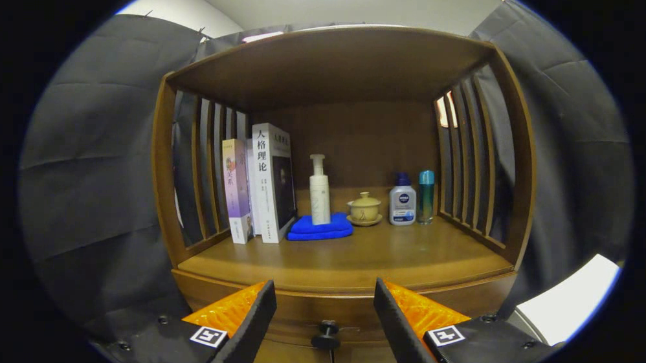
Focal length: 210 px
farther item, the white pump bottle at column 319, row 195 vs the wooden cabinet at column 336, row 153: the wooden cabinet
the folded blue cloth at column 322, row 231 z distance from camera: 39.8 centimeters
camera range to the squat lidded ceramic cup at column 364, row 209: 44.9 centimeters
